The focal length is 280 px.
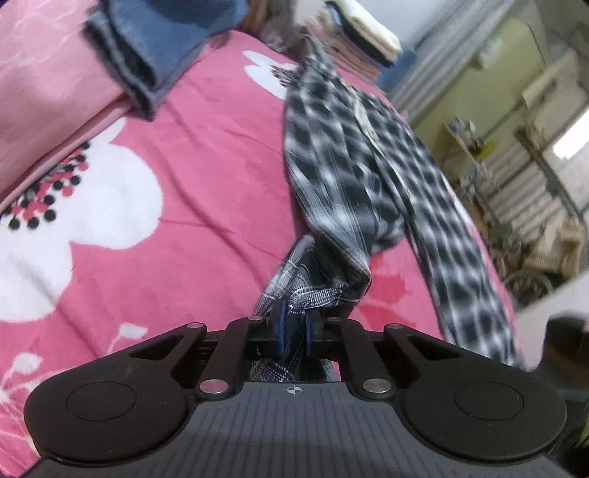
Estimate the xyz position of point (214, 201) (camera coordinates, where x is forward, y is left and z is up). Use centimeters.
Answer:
(20.3, 6.3, 3.1)

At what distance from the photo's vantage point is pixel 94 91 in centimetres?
14.7

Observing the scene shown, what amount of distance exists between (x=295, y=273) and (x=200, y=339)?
0.121m

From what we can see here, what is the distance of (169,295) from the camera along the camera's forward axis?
0.490 feet

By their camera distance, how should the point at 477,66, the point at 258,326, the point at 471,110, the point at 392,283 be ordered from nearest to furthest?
the point at 258,326, the point at 392,283, the point at 477,66, the point at 471,110

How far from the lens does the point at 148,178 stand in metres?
0.182

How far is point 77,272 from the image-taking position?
123 mm

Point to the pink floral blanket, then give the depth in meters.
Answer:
[184,184], 0.195 meters

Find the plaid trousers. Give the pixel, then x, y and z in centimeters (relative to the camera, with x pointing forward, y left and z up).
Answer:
[353,177], at (31.5, -6.8, 7.7)

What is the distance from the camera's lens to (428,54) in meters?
1.386

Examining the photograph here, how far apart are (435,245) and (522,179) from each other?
307.4 cm

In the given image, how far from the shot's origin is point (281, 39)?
1.675 feet

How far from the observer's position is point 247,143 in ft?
0.862

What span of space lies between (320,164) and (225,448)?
0.294 metres

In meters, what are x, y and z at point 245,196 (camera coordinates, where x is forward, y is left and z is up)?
(0.223, 0.042, 0.038)

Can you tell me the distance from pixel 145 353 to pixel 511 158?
353.7 cm

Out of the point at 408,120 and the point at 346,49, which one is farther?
the point at 408,120

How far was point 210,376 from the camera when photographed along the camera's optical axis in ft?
0.214

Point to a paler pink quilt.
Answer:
(44, 92)

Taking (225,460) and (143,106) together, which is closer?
(225,460)
